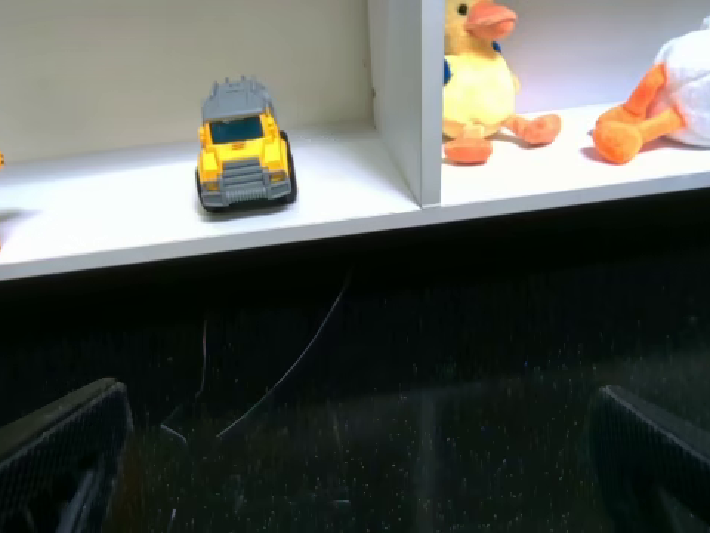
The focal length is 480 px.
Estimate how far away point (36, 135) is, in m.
0.45
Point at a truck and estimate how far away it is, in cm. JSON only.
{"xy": [244, 175], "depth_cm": 29.2}
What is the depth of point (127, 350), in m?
0.36
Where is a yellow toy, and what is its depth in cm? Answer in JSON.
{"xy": [481, 83], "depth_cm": 34.0}
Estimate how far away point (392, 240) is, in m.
0.46
